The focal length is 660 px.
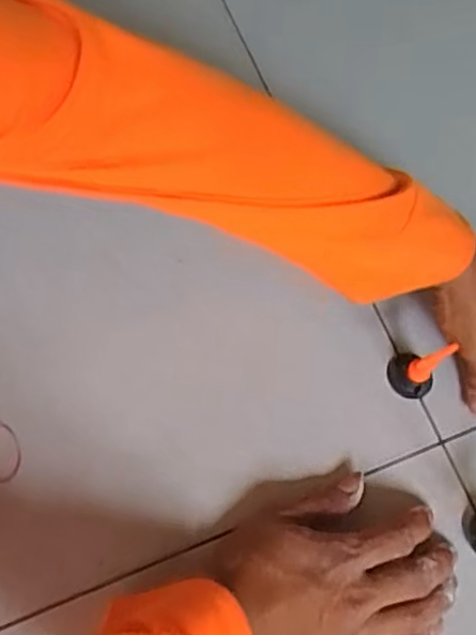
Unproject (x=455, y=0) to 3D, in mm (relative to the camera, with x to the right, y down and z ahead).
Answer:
(257, -377, 747)

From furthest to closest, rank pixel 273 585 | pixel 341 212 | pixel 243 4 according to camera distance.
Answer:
pixel 243 4
pixel 273 585
pixel 341 212

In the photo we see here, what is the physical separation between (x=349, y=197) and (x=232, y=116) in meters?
0.095

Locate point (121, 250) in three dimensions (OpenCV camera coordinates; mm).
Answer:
(-90, -54, 501)

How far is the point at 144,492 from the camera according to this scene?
0.485 metres

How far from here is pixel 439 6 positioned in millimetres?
758

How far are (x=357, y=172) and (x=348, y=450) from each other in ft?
0.693

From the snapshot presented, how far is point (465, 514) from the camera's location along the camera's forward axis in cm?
49.7

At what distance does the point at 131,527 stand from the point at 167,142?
0.911 ft

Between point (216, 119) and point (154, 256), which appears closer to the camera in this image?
point (216, 119)

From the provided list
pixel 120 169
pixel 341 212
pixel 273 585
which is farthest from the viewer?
pixel 273 585

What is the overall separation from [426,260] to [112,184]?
0.207 metres

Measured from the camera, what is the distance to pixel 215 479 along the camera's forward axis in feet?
1.612

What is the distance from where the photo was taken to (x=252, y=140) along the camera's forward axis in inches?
13.96

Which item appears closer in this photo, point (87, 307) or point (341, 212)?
point (341, 212)

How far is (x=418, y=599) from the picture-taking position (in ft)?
1.458

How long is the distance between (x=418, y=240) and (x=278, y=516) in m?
0.202

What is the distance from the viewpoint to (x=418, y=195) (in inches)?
16.48

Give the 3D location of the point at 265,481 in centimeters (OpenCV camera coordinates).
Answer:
(1.9, 11.3, 49.4)

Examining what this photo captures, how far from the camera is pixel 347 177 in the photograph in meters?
0.397

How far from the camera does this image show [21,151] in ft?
0.982

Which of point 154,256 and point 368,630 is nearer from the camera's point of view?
point 368,630

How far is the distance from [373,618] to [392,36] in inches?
25.45
